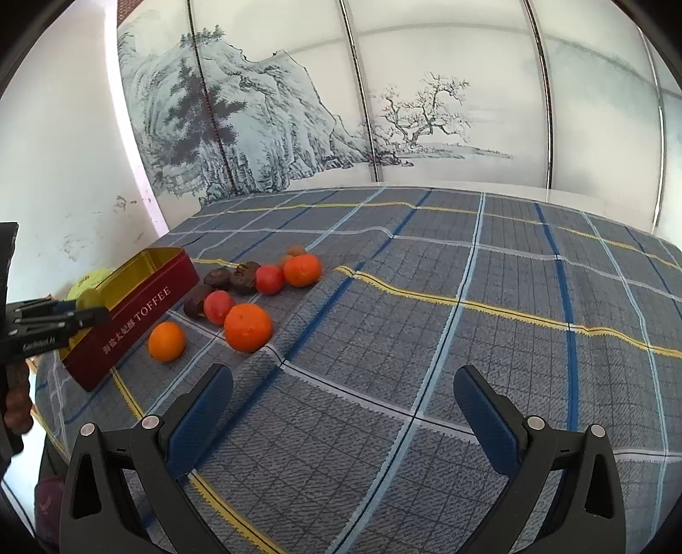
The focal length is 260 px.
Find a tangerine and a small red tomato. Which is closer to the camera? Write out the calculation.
Tangerine: at (166, 341), depth ≈ 19.6 cm
Small red tomato: at (268, 275), depth ≈ 25.4 cm
Compare the depths: 19.6 < 25.4
Closer: tangerine
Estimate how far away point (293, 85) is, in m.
0.571
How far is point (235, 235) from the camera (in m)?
0.449
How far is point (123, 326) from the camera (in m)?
0.231
